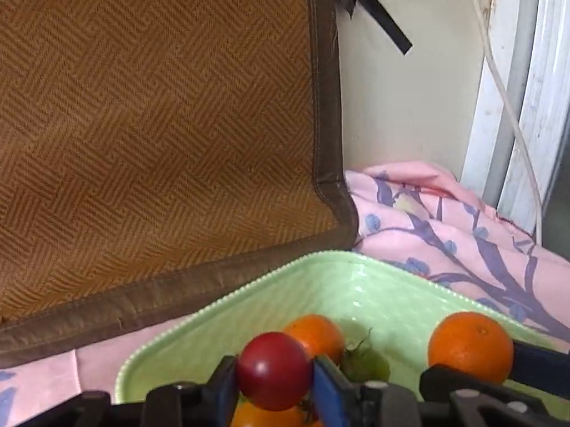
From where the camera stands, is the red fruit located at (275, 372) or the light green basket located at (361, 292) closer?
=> the red fruit
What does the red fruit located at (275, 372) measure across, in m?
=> roughly 0.026 m
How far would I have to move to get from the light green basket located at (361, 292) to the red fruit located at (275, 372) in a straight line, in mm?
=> roughly 126 mm
